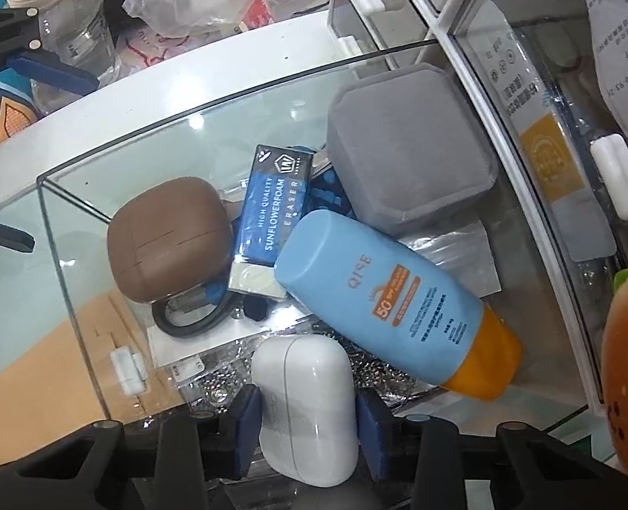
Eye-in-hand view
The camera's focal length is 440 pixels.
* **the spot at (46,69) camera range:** 20 cm
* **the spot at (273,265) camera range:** 17 cm
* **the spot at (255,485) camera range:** 19 cm
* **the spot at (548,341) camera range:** 15 cm
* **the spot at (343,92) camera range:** 15 cm
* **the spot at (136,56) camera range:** 51 cm
